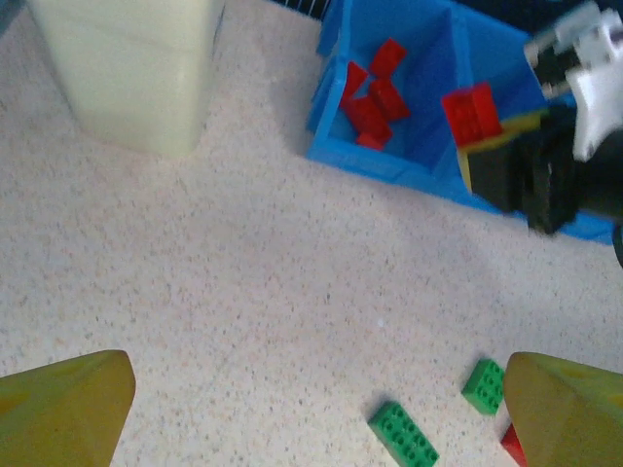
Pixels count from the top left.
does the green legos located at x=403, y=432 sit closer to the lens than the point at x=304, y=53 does yes
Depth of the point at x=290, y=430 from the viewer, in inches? 13.2
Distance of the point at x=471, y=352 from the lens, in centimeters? 42.4
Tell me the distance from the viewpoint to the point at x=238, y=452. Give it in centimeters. 31.7
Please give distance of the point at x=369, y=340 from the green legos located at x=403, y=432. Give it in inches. 3.5
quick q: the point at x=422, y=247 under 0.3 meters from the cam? no
